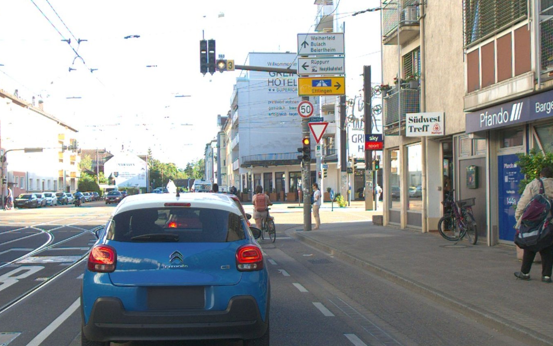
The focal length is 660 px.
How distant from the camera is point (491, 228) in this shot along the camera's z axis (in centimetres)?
1502

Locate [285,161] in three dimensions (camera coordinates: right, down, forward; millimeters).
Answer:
(914, -1130, 66862)

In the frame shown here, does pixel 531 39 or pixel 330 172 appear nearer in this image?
pixel 531 39

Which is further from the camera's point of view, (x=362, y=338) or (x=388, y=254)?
(x=388, y=254)

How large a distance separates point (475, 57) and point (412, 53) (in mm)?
6739

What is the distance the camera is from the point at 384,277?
11501mm

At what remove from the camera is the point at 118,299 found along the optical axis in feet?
17.8

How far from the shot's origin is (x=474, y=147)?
16.3 metres

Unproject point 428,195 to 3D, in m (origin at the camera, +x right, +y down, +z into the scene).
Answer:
(4.39, 0.62, 19.23)

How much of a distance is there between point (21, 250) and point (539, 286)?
40.9 ft

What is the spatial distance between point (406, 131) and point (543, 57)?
8405 mm

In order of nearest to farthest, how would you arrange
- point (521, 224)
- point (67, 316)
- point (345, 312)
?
point (67, 316) < point (345, 312) < point (521, 224)

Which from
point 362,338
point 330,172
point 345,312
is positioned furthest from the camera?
point 330,172

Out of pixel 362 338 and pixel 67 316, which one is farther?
pixel 67 316

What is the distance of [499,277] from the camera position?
32.7 ft

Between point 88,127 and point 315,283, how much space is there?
3200 centimetres

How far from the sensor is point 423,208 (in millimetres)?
19078

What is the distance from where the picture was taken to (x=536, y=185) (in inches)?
374

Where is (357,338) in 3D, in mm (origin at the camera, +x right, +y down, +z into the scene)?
(862, 1681, 7009)

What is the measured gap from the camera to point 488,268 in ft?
36.1

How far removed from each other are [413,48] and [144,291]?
1657 cm

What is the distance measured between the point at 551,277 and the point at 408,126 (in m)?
9.11

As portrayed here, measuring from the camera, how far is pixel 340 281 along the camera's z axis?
11.2 metres
